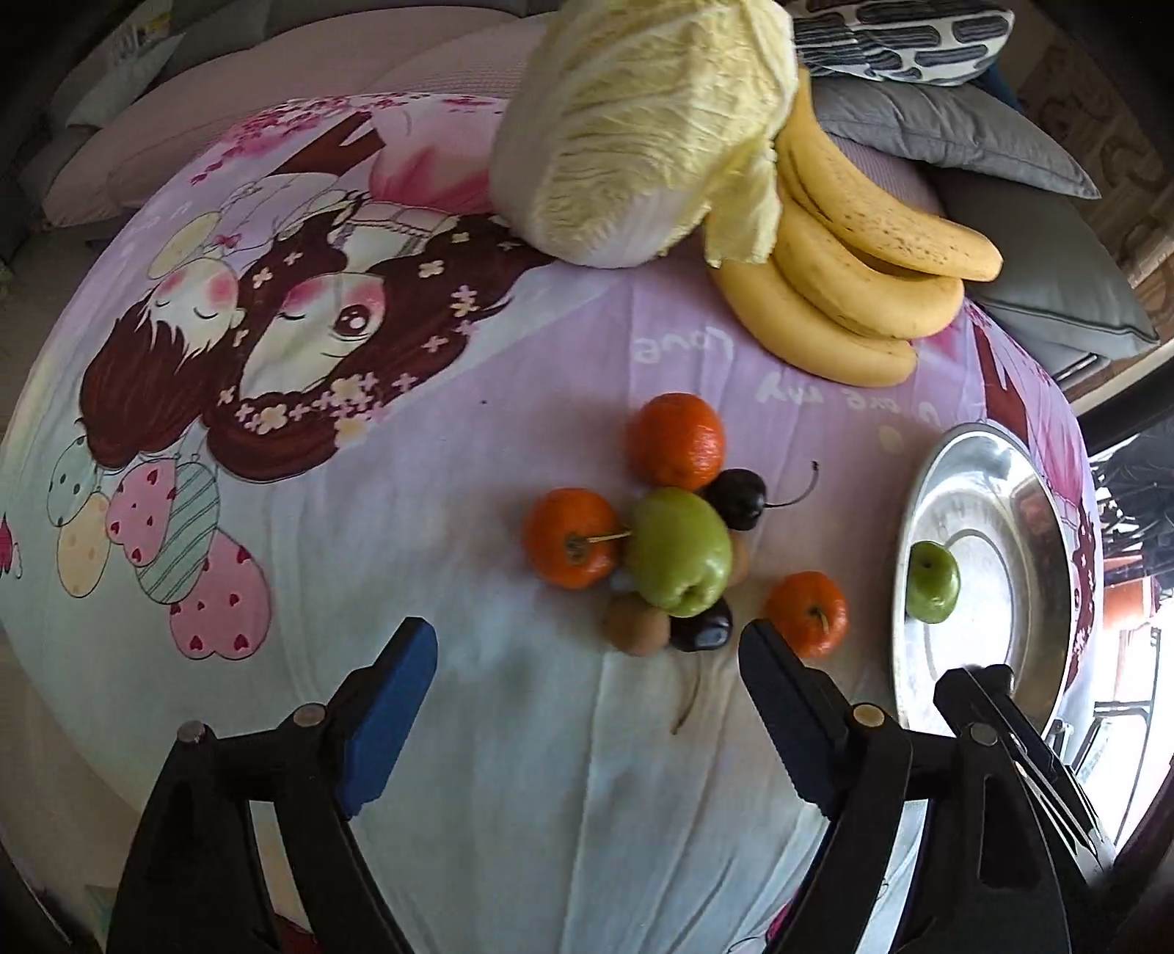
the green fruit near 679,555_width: 3.5 centimeters
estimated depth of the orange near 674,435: 16.1 centimeters
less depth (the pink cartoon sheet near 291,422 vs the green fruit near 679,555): The green fruit
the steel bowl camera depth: 21.0 centimeters
